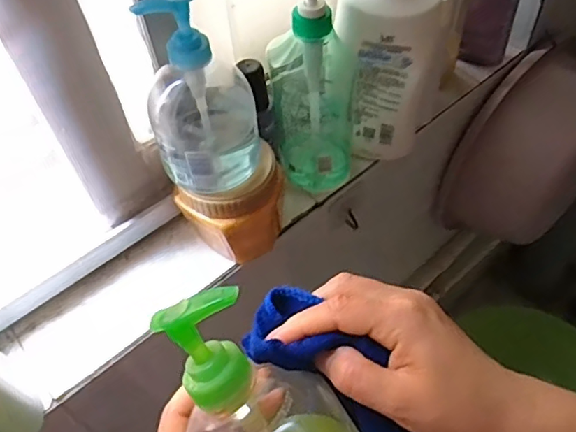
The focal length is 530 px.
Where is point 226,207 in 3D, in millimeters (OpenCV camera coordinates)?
(-51, -9, 469)

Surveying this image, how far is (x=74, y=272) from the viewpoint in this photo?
0.538 metres

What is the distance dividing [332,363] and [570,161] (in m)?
0.646

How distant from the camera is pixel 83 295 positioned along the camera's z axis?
54.0cm

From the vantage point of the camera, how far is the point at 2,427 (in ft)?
1.447

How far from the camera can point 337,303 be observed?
11.24 inches

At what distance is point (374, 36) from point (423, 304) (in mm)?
296

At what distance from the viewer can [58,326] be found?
52.1 centimetres

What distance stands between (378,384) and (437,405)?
0.100ft

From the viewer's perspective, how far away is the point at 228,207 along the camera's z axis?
46.9 cm

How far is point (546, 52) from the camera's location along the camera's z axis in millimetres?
691

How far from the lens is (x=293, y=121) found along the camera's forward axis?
507 mm

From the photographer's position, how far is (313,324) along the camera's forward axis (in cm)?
28.7

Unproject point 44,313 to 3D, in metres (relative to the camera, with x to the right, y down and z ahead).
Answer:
(-0.224, 0.088, 0.532)

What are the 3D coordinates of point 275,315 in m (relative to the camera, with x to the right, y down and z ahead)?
(-0.005, 0.054, 0.303)

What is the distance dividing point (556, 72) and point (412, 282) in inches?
17.40
